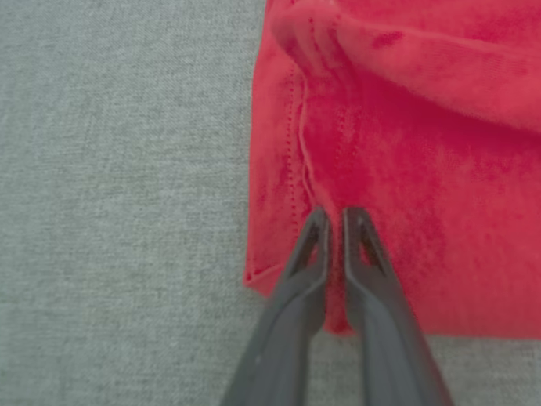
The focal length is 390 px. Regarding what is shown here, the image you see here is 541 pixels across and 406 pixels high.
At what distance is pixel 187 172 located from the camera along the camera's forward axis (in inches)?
4.86

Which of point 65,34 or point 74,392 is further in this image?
point 65,34

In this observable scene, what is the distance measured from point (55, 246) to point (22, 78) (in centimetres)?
7.6

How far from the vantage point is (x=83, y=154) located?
13.6cm

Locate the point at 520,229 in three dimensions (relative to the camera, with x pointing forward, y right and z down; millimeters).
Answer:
(95, 67, 7)

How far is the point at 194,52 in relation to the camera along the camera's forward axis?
14.1cm

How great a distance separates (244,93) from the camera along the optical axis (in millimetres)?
129

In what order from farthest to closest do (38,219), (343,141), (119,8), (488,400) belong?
(119,8)
(38,219)
(343,141)
(488,400)

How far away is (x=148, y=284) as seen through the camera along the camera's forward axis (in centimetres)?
11.5

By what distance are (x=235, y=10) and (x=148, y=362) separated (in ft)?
0.398

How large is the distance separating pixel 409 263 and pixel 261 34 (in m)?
0.095

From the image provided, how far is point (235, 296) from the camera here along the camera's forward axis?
108mm

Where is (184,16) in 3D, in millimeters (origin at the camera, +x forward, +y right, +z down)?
(149, -33, -72)

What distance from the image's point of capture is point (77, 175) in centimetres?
13.4

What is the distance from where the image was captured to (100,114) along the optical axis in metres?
0.141

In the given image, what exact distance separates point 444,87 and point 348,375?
81 mm

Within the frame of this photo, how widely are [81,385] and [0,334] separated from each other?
3.1 centimetres

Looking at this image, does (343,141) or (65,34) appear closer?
(343,141)

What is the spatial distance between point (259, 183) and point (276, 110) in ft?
0.077

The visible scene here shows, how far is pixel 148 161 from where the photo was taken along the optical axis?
0.129 m

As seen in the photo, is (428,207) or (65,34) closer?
(428,207)

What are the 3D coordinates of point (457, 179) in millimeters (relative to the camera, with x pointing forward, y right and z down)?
(102, 53, -6)

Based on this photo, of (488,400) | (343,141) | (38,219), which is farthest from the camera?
(38,219)
